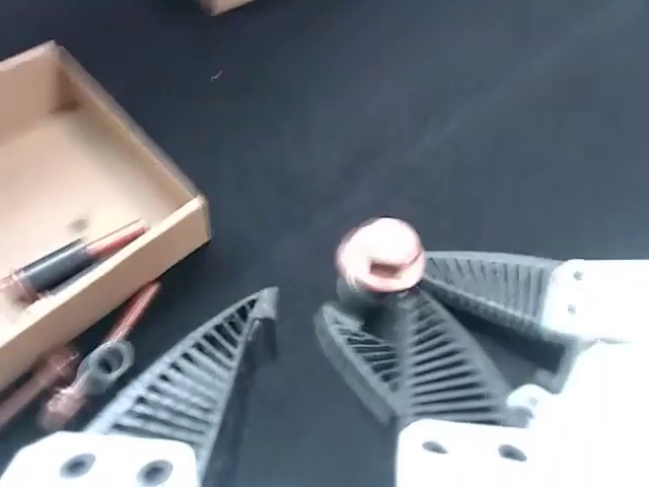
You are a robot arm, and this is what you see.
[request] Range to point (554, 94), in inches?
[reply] 12.7 inches
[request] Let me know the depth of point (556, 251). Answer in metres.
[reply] 0.269 metres
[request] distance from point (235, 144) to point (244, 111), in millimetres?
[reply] 27 millimetres
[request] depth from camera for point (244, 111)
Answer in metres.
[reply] 0.302 metres
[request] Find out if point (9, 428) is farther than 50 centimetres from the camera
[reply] no
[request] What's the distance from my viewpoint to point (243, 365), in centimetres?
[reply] 10.7 centimetres
